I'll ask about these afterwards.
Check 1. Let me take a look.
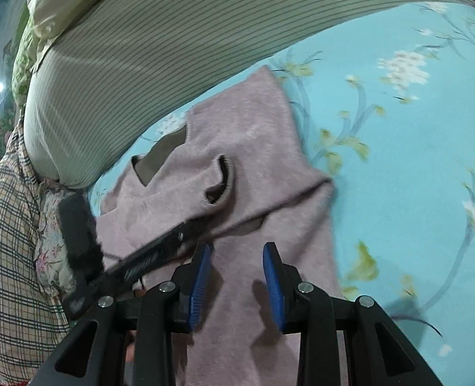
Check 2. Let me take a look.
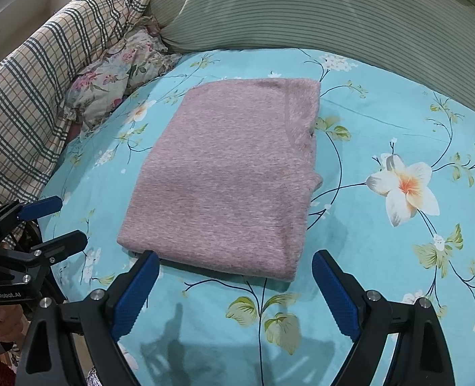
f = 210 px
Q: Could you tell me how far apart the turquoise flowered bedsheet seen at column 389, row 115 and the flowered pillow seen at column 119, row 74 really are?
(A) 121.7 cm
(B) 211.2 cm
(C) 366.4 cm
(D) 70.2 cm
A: D
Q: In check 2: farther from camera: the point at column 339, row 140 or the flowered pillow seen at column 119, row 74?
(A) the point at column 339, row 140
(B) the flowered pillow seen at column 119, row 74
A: B
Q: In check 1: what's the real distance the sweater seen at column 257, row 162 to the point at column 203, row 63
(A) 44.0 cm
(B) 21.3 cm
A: B
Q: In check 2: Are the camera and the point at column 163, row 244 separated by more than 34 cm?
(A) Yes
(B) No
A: B
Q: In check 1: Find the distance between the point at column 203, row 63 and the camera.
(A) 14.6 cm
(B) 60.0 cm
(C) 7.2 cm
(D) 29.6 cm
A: D
